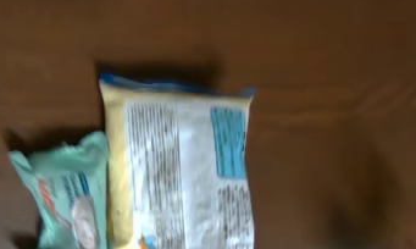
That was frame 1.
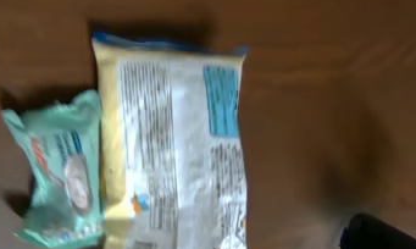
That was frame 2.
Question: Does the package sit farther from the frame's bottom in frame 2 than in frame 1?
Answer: Yes

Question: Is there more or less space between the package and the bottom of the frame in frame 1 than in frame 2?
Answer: Less

